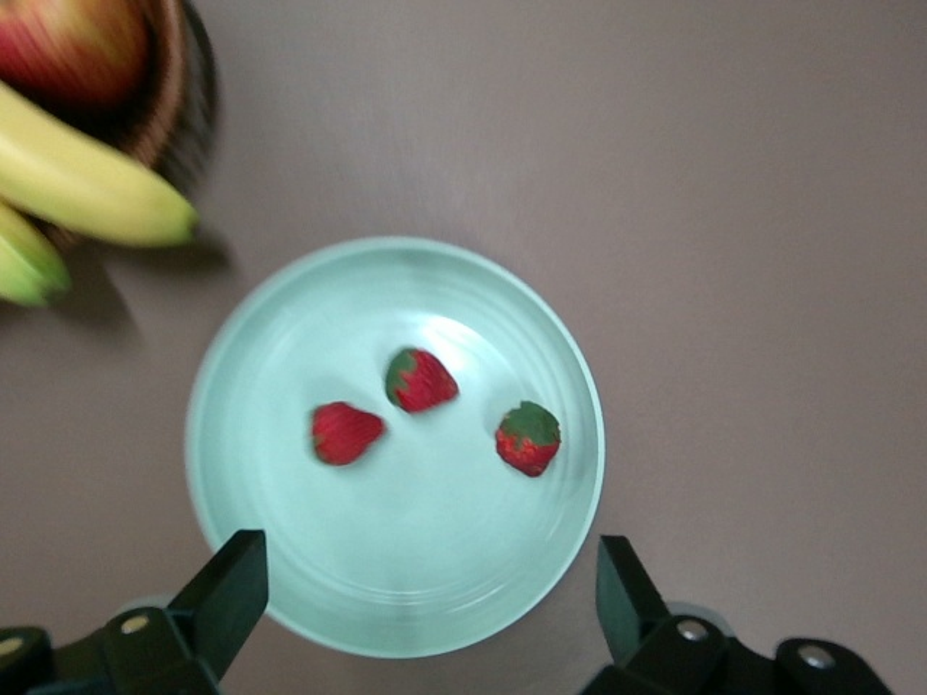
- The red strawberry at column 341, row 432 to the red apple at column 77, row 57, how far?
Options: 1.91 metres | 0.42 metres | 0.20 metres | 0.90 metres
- 0.20 metres
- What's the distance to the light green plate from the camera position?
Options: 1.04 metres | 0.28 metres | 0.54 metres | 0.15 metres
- 0.28 metres
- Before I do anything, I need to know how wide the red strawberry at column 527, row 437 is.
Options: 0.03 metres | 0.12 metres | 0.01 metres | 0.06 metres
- 0.03 metres
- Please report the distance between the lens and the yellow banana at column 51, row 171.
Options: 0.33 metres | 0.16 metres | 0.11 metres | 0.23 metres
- 0.23 metres
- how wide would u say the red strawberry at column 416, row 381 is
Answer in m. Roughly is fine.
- 0.03 metres
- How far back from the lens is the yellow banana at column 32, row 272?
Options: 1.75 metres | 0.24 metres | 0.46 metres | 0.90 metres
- 0.24 metres
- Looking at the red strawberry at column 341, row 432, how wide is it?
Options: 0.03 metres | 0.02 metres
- 0.03 metres
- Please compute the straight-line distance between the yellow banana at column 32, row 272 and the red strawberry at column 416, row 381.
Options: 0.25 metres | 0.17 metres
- 0.17 metres
